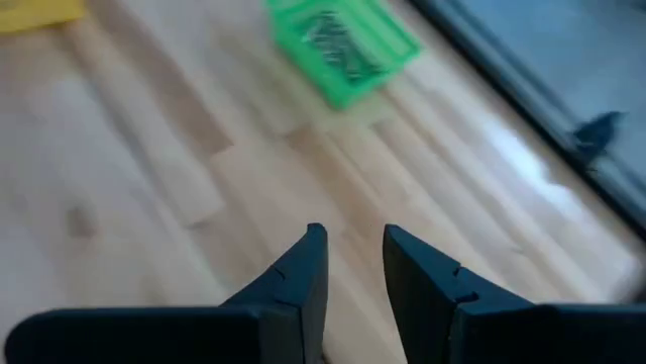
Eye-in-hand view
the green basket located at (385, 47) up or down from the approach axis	up
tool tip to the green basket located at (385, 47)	33.8 centimetres
